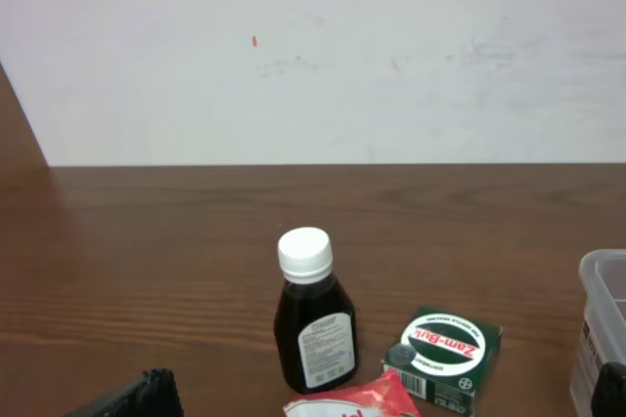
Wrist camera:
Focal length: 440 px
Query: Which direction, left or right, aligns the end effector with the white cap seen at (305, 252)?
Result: Left.
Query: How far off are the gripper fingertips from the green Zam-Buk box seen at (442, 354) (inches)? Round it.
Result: 8 inches.
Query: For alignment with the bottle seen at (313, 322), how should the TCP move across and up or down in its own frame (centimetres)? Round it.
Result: 4 centimetres to the left / 9 centimetres down.
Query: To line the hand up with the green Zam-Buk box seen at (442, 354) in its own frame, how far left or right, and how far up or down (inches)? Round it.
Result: 2 inches to the right / 5 inches down.
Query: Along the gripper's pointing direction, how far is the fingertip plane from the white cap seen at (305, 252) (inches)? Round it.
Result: 6 inches.
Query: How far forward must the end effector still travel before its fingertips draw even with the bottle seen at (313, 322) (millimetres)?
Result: 137 millimetres.
